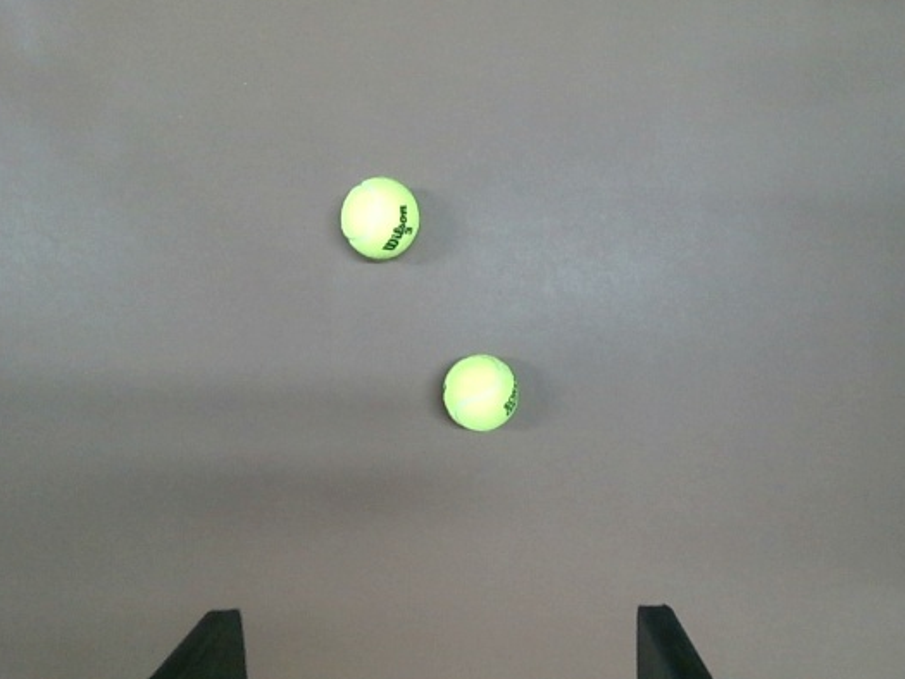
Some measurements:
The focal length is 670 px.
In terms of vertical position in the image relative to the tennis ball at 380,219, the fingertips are further down.
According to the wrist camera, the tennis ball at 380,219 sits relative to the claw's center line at 5.7in up.
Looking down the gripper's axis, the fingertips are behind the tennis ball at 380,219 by 16.3in.
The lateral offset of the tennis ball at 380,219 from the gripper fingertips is 2.9in left.
